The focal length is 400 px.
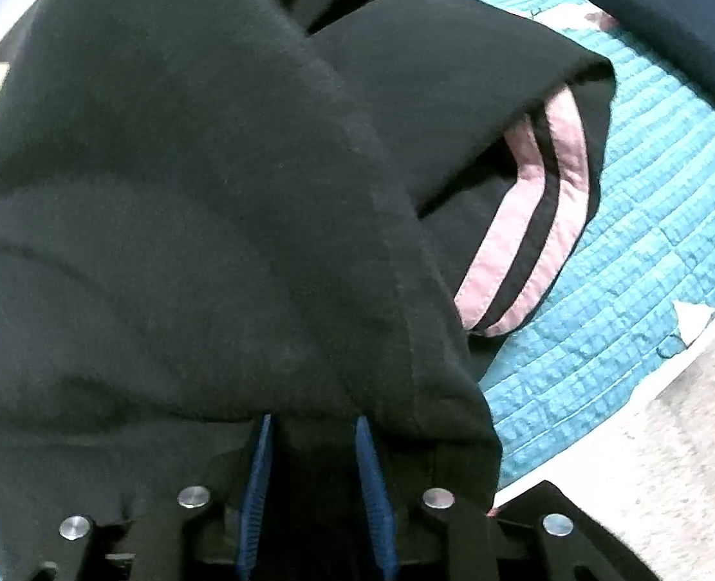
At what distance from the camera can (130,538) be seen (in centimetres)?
5.6

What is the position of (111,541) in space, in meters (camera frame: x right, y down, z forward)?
(-0.047, 0.049, 0.055)

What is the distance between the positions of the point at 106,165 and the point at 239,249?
0.056m

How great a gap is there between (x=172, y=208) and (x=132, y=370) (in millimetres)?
52

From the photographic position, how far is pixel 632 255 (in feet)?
0.788

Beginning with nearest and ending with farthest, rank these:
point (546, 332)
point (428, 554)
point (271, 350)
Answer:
point (428, 554) → point (271, 350) → point (546, 332)

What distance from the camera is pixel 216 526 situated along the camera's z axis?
0.065 meters

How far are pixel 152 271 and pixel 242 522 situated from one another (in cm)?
7.7

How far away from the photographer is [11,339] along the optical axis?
0.106 m

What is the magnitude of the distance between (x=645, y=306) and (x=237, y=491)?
0.899ft

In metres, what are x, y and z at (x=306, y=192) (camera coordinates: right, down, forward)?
(-0.012, -0.024, 0.095)

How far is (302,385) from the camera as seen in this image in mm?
104

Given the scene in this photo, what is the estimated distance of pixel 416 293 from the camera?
9.4 cm

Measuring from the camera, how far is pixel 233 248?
105 millimetres

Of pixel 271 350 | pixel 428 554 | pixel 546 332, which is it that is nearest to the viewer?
pixel 428 554

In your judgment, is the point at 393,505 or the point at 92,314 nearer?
the point at 393,505

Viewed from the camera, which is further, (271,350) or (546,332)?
(546,332)

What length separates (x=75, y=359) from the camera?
0.357 feet

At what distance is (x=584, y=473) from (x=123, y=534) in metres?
0.254

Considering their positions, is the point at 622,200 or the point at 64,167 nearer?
the point at 64,167

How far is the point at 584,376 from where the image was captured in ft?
0.731

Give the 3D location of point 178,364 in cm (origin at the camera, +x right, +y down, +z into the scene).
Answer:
(-5.3, 2.1, 10.8)

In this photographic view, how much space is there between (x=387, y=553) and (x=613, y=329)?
0.771 feet
